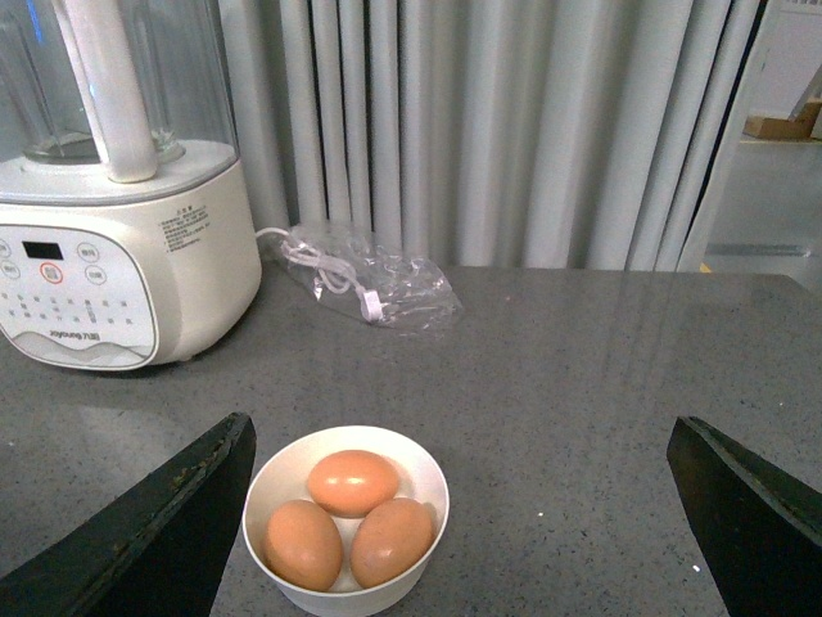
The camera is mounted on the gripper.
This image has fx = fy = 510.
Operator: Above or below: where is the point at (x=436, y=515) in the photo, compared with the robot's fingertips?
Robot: below
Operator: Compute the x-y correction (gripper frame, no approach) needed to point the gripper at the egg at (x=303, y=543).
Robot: 6.7 cm left, 17.7 cm down
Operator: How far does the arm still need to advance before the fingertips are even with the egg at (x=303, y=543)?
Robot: 10.2 cm
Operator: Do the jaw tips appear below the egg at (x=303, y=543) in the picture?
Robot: no
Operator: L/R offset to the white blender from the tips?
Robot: 22.4 cm left
